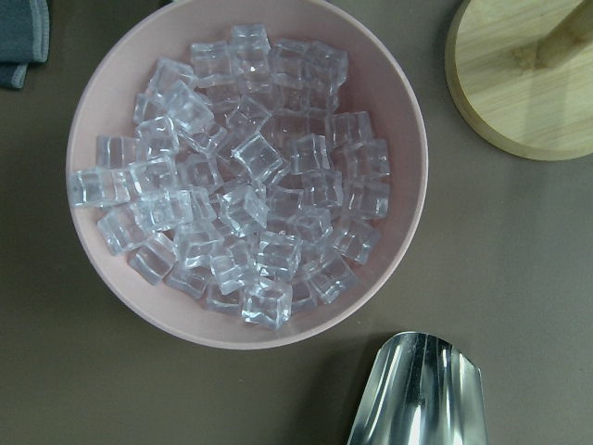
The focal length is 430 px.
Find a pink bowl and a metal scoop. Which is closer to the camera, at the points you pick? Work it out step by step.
Pink bowl: pixel (380, 90), depth: about 25.2 cm
Metal scoop: pixel (422, 399), depth: about 29.6 cm
Compare the depths: 25.2 < 29.6
Answer: pink bowl
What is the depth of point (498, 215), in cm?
31.9
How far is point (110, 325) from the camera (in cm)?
33.9
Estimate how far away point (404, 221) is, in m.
0.236
